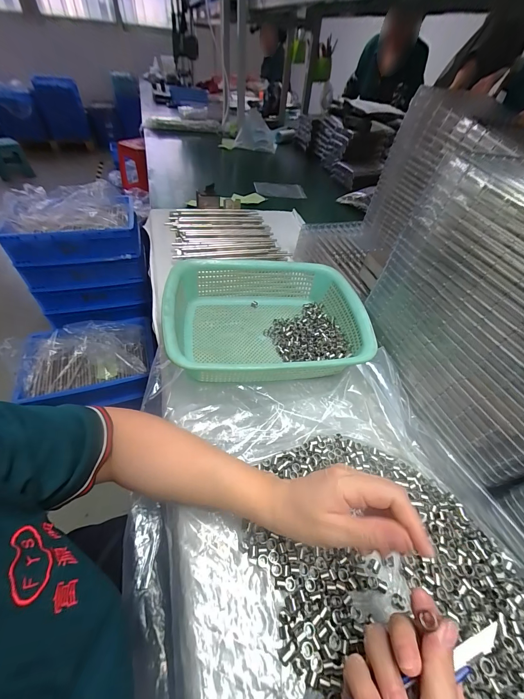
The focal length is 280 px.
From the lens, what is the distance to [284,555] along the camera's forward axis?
0.909ft

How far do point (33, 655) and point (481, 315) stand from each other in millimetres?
438

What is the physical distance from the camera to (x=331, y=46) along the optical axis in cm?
105.6

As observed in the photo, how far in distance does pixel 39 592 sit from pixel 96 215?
106.2 cm

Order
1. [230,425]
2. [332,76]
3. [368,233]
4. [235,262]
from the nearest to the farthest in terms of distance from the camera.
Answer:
1. [230,425]
2. [235,262]
3. [368,233]
4. [332,76]

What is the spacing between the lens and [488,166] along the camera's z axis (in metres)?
0.307

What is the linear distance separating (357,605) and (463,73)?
5.532 ft

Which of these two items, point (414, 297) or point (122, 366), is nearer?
point (414, 297)

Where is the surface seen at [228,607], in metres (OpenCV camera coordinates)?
(-0.029, 0.227, 0.249)

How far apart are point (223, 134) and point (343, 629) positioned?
70.43 inches

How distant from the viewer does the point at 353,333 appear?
45.6 cm

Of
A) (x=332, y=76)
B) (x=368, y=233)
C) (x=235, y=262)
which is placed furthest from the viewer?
(x=332, y=76)

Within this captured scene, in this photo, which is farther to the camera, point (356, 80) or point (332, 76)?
point (356, 80)

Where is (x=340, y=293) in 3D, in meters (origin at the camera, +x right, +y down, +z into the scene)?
(0.139, -0.099, 0.500)

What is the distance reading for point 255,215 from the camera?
0.775m

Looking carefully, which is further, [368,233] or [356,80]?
[356,80]

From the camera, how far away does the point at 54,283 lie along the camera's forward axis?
102.6cm

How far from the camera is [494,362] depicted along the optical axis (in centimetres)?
28.7

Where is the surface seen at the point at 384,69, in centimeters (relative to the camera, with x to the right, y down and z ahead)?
(59.2, -135.0, 136.5)

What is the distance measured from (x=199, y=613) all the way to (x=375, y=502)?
0.181m

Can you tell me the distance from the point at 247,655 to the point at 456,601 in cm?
19.9

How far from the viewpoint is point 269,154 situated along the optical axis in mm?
1334

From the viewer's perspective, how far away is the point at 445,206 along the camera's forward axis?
311 mm
